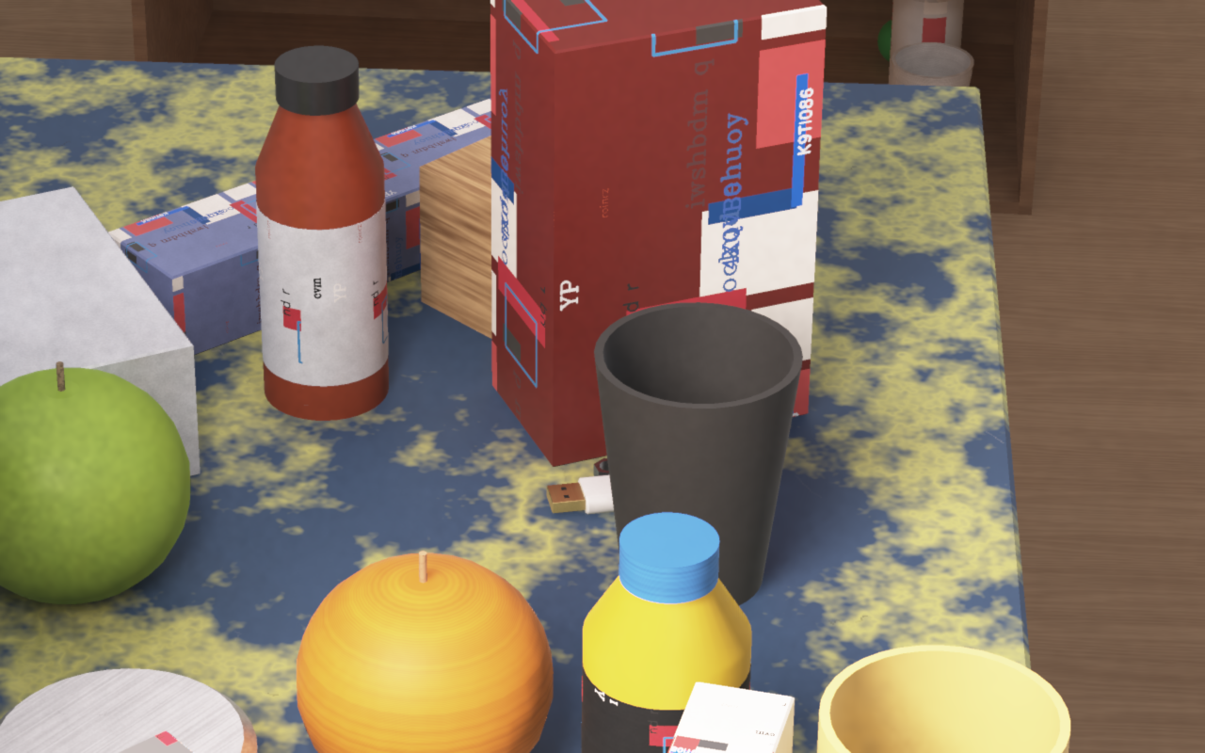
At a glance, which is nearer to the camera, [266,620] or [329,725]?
[329,725]

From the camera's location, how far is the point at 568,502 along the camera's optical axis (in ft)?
4.374

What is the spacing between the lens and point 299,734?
122.2 centimetres

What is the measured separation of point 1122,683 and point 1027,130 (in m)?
0.680

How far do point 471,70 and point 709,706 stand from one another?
2288 millimetres

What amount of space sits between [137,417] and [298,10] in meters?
2.220

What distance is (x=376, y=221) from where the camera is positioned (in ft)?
4.463

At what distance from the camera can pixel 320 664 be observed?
116.1 centimetres

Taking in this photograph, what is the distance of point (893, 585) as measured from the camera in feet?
4.266

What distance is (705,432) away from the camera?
4.052 ft

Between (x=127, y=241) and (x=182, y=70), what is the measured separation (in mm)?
225

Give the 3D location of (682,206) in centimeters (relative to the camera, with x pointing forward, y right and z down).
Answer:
(132.8, 2.9, -6.0)

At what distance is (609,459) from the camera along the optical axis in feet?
4.168

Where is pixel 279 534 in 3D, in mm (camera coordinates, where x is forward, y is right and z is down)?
(1324, -114, 56)

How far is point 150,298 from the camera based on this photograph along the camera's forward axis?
1.355 meters

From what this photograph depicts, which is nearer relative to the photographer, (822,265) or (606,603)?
(606,603)

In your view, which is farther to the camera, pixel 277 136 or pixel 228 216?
pixel 228 216
